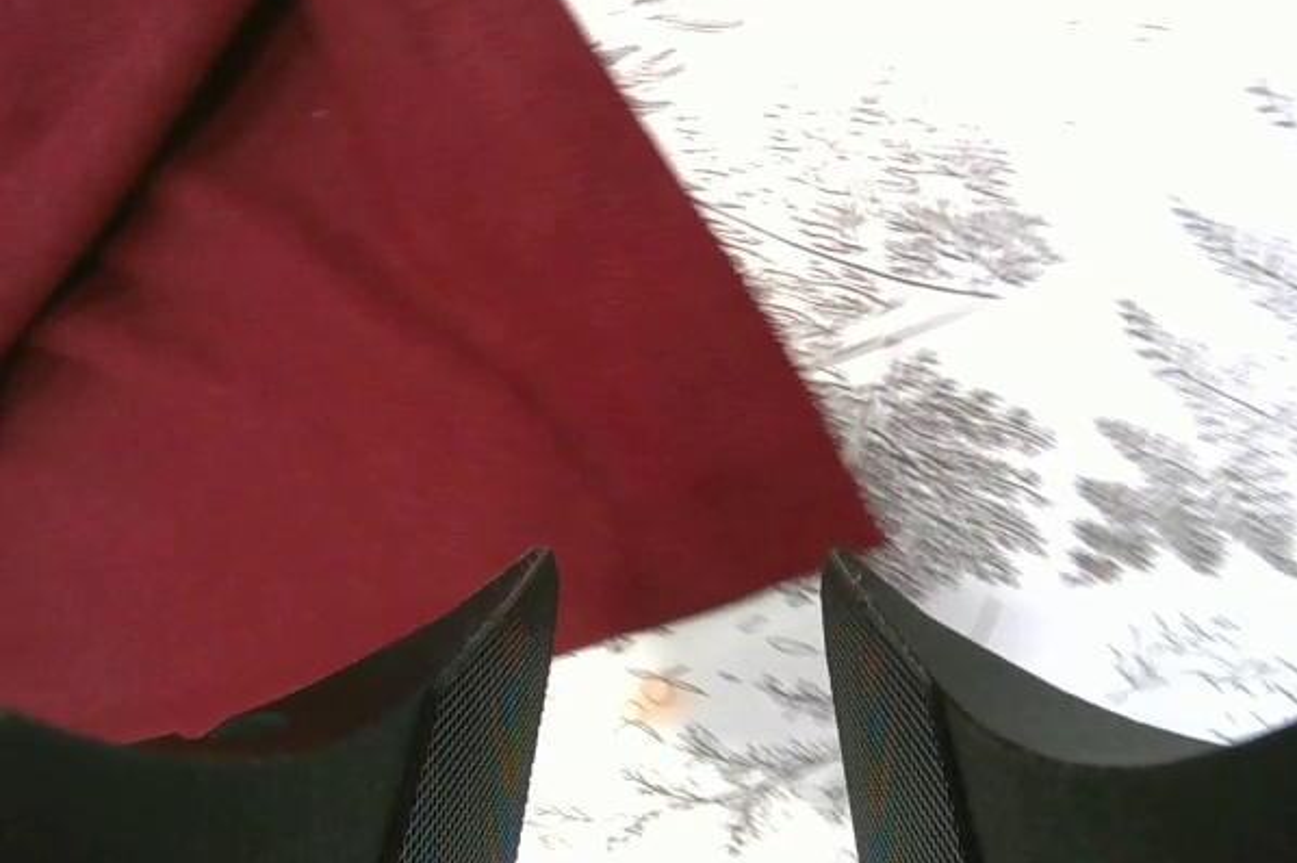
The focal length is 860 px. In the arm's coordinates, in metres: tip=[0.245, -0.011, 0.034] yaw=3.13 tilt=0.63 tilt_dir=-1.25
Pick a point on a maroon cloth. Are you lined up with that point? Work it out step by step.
Maroon cloth: at (374, 315)
Going straight down, the gripper lands at: (718, 520)
Gap right in the picture ≈ -0.072 m
Gap up in the picture ≈ 0.040 m
Picture right, in the arm's axes = (cos(yaw), sin(yaw)) = (cos(3.13), sin(3.13)) = (-1.000, 0.012)
Picture up, in the arm's axes = (-sin(yaw), cos(yaw)) = (-0.012, -1.000)
Move = gap right × picture right + gap up × picture up = -0.072 × (-1.000, 0.012) + 0.040 × (-0.012, -1.000) = (0.072, -0.041) m
Target = tip + move = (0.245, -0.011) + (0.072, -0.041) = (0.317, -0.052) m
Length of the move = √(0.072² + (-0.041)²) = 0.083 m
Lined up (within 0.02 m)? 0.083 ≥ 0.02, so no
